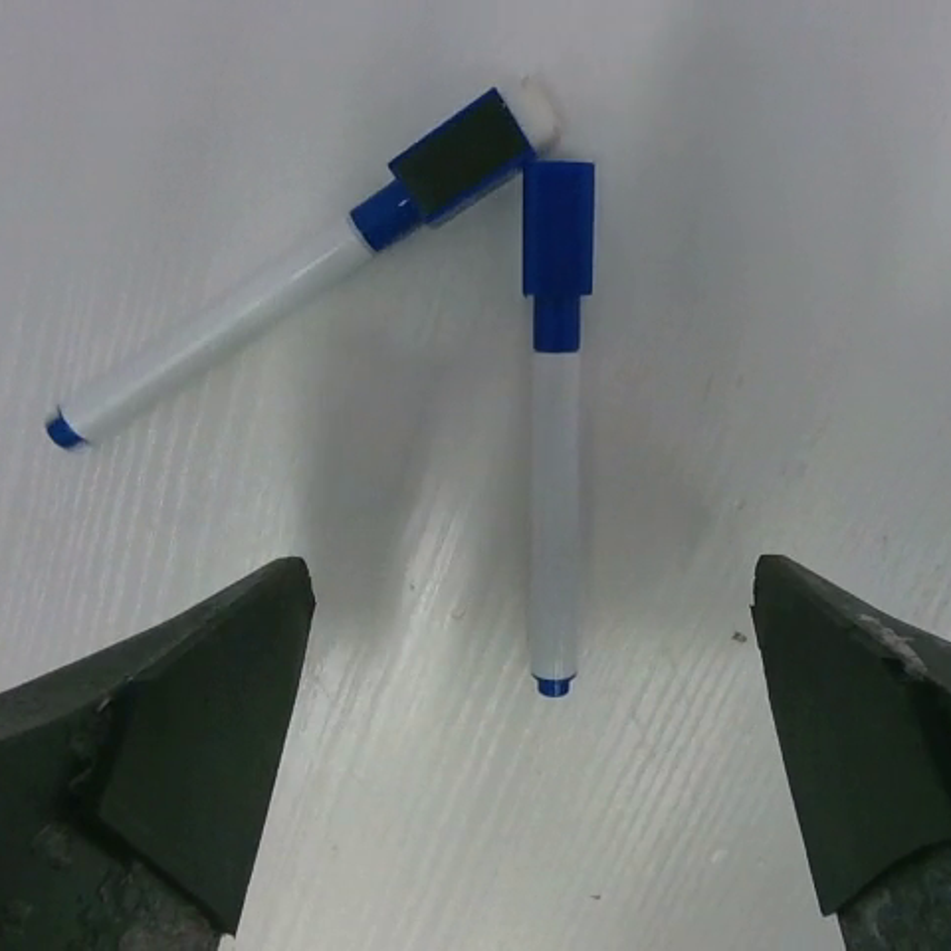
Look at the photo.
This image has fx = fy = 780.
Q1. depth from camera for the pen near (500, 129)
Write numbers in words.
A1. thirteen centimetres

